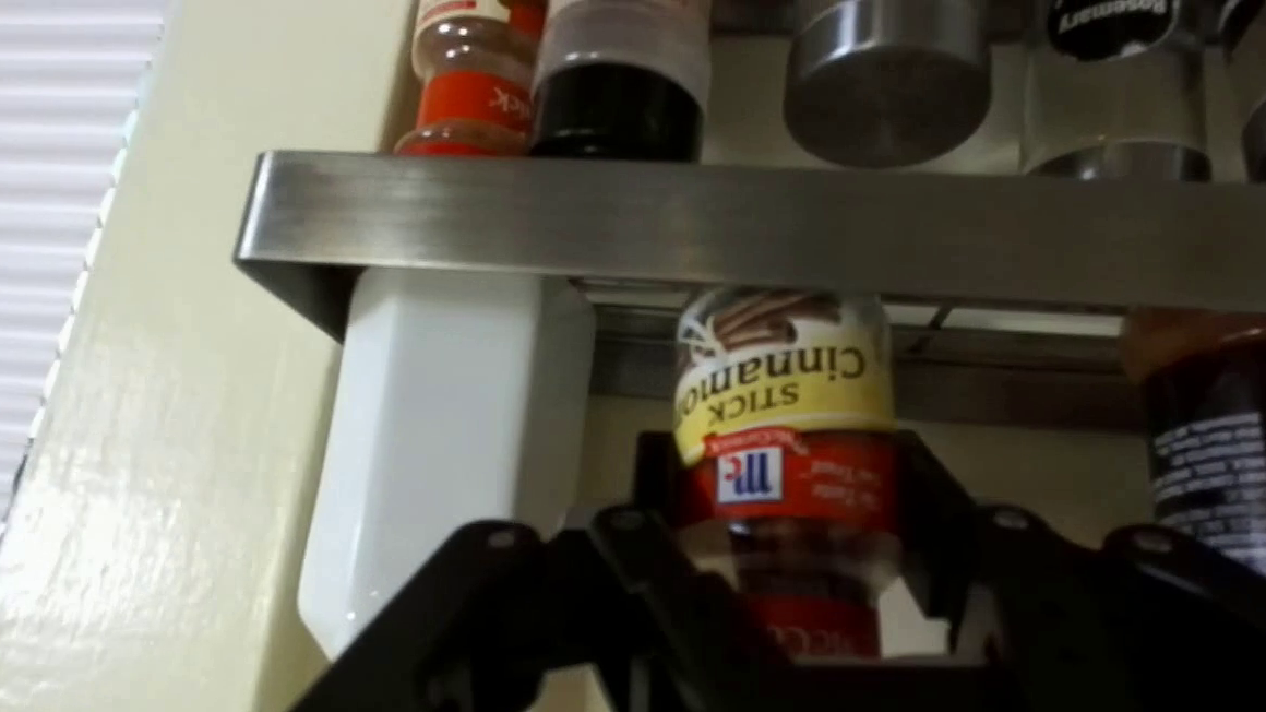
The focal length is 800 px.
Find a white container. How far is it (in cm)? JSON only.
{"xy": [434, 426], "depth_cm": 16.7}
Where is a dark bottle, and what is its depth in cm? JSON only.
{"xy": [1230, 471], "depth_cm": 15.0}
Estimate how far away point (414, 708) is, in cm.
8.6
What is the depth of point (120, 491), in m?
0.214
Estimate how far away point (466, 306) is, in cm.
17.4
